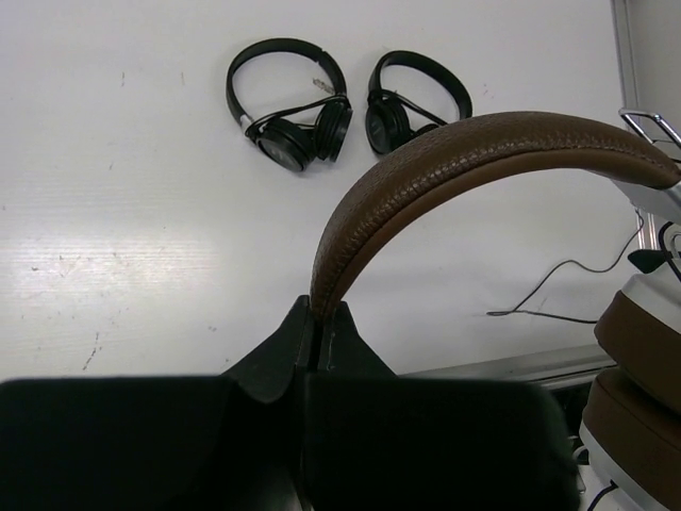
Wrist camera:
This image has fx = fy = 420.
Estimate the distance from the camera to the surface at (x=221, y=75). [cm] Return JSON.
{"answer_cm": 50.7}
What is the true 3D distance from the surface at (x=439, y=218) to the surface at (x=221, y=75) (cm)? Return JSON.
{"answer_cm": 34.1}
How far away from the viewer does the surface at (x=640, y=52) sit (cm)? Return JSON.
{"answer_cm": 78.7}
The surface at (x=619, y=19) is how far from the camera (cm)? Return JSON.
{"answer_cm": 75.8}
how far away is the surface at (x=55, y=172) from the camera in this shot
[cm] Return JSON.
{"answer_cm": 44.1}
What's the depth to the surface at (x=439, y=218) (cm)? Return JSON.
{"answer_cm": 59.0}
i need the depth for the surface at (x=76, y=100)
[cm] Return JSON.
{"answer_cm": 45.3}
